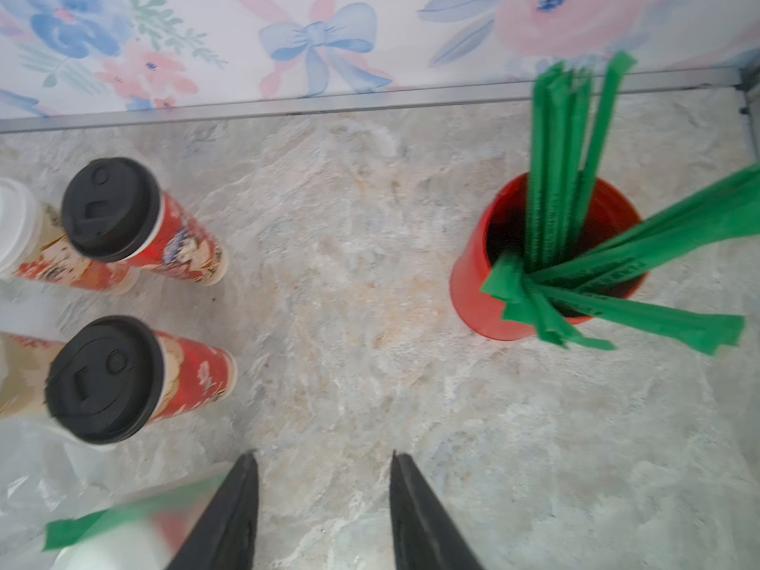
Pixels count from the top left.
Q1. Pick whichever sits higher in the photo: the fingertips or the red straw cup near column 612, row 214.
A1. The red straw cup near column 612, row 214

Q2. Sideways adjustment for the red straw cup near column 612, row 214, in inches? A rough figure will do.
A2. Right: 8 in

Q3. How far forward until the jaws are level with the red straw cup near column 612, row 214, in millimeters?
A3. 184 mm

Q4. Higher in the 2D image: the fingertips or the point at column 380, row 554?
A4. The fingertips

